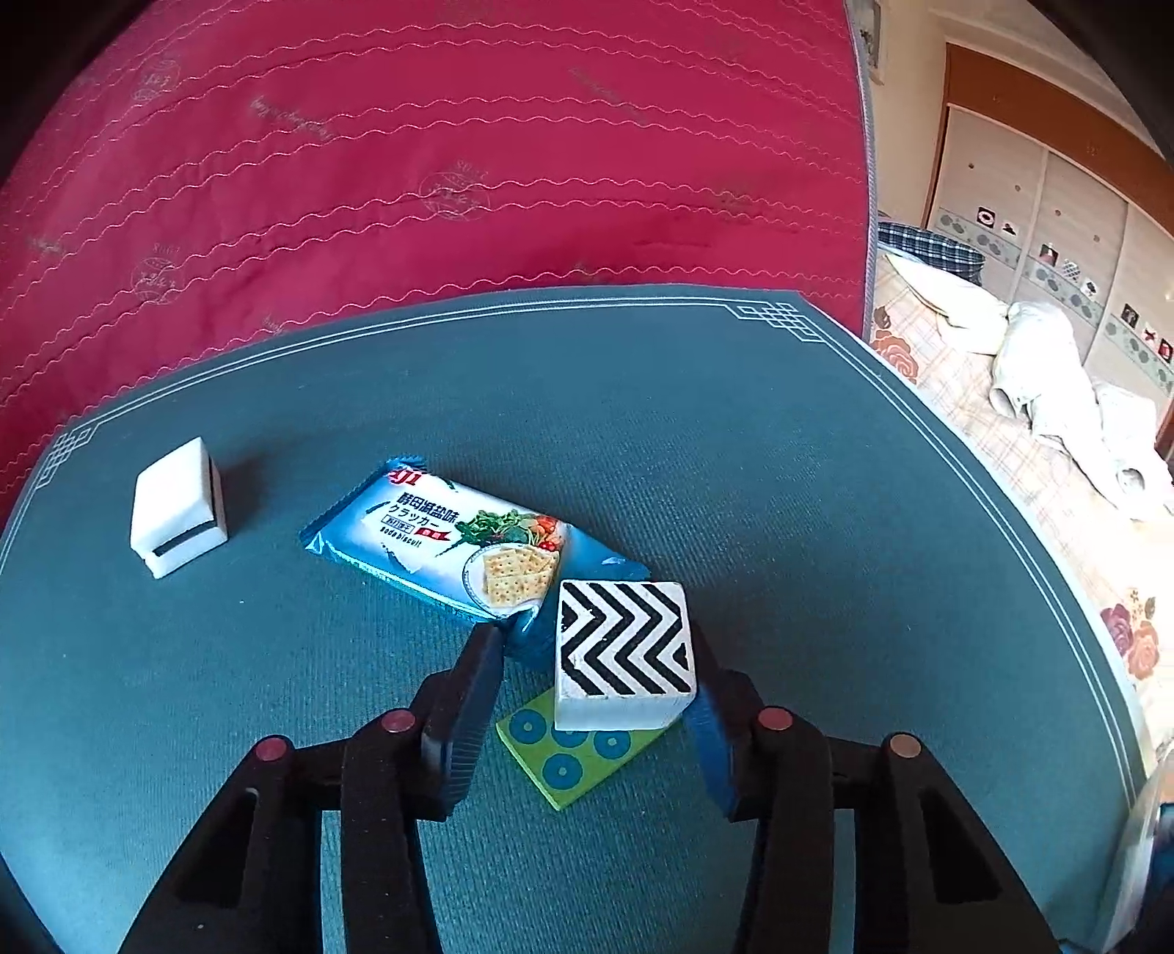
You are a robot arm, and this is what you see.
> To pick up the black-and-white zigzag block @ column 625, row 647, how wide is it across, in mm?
About 30 mm.
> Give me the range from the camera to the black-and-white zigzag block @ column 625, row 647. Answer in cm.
About 9.7 cm.
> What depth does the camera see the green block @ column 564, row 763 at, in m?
About 0.103 m.
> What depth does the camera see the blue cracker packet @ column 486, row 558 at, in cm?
About 13.4 cm.
